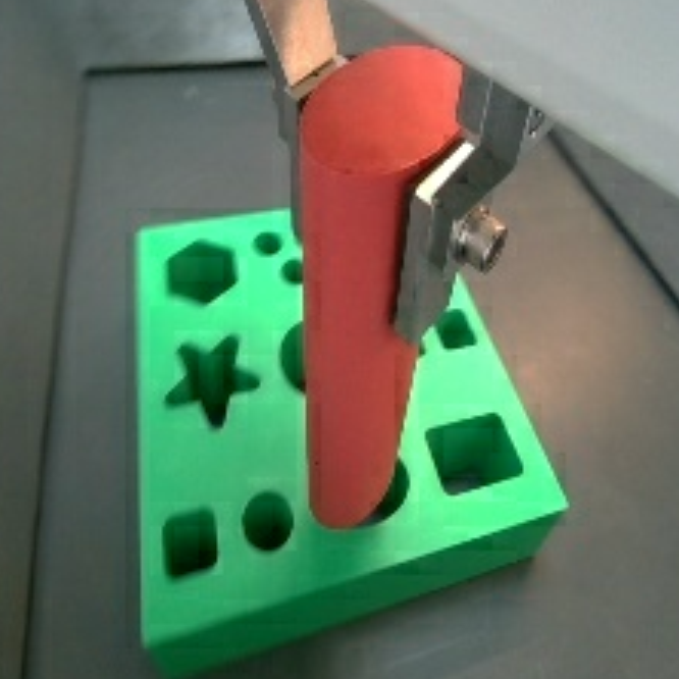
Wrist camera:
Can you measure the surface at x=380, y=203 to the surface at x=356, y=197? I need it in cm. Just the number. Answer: 0.7
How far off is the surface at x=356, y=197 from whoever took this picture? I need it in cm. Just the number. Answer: 12.0
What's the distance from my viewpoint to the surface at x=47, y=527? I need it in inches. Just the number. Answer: 11.3
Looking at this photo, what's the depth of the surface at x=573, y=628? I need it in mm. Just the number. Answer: 285
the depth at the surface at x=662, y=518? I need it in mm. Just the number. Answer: 331
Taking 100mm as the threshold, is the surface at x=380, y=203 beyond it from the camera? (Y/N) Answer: Y.
